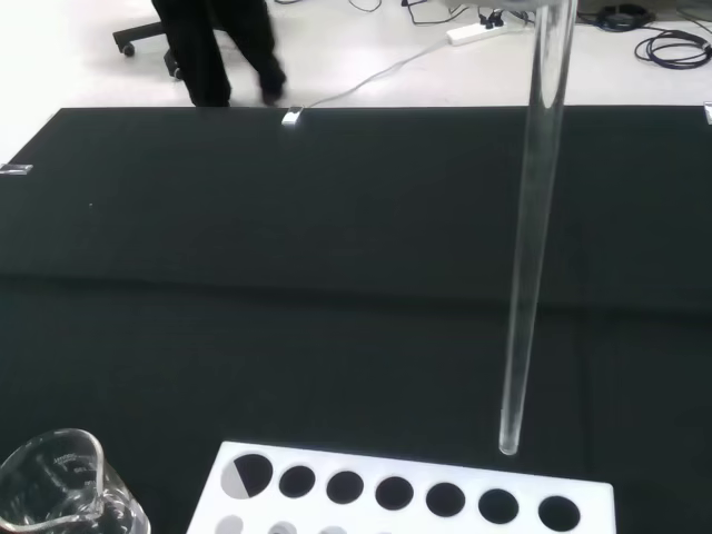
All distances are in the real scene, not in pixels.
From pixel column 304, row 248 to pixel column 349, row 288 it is 81 mm.
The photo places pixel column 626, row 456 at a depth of 480 mm.
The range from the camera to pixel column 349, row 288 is 638 mm.
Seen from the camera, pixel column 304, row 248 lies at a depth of 690 mm.
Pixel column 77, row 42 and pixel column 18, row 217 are 2588 mm apart.
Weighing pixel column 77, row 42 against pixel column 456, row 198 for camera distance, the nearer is pixel column 456, row 198.
